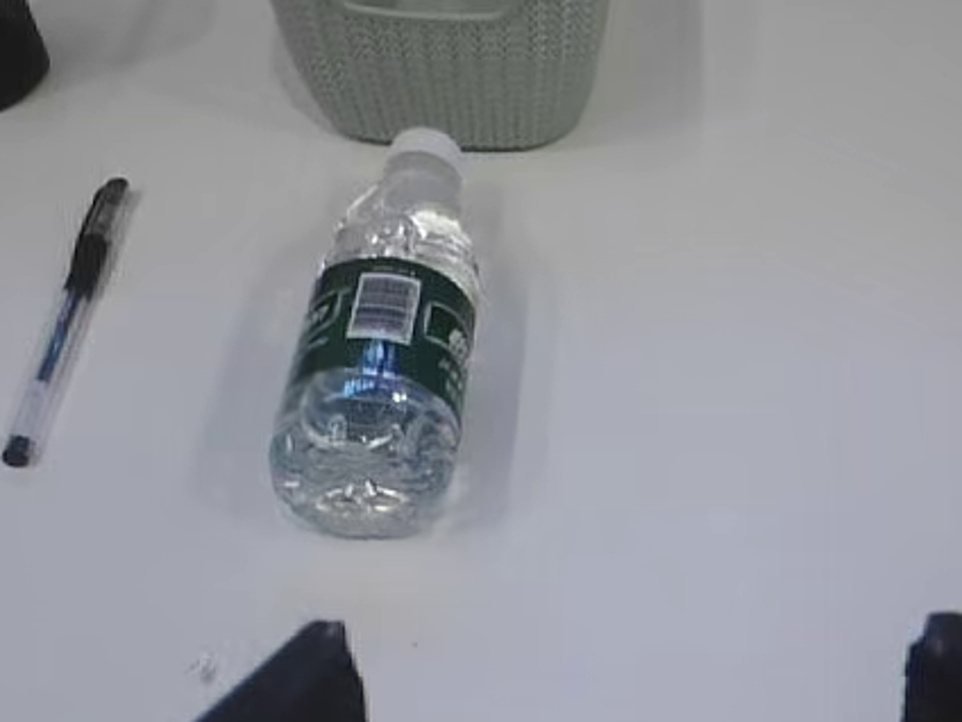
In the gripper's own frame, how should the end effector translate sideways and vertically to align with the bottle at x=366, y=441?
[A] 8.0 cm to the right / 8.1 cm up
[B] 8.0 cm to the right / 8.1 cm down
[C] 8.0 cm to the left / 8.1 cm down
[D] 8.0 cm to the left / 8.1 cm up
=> [C] 8.0 cm to the left / 8.1 cm down
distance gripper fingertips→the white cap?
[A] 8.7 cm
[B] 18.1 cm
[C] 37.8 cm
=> [C] 37.8 cm
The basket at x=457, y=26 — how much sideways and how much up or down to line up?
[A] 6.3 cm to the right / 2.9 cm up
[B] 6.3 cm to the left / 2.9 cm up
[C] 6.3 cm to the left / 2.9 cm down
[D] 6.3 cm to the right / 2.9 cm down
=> [B] 6.3 cm to the left / 2.9 cm up
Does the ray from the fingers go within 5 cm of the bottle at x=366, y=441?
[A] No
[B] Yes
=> [A] No
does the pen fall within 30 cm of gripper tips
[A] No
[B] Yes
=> [A] No
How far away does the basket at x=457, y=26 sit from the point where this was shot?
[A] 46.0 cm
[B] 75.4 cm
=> [A] 46.0 cm
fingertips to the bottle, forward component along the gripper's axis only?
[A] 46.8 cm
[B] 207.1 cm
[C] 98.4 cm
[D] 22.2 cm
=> [D] 22.2 cm
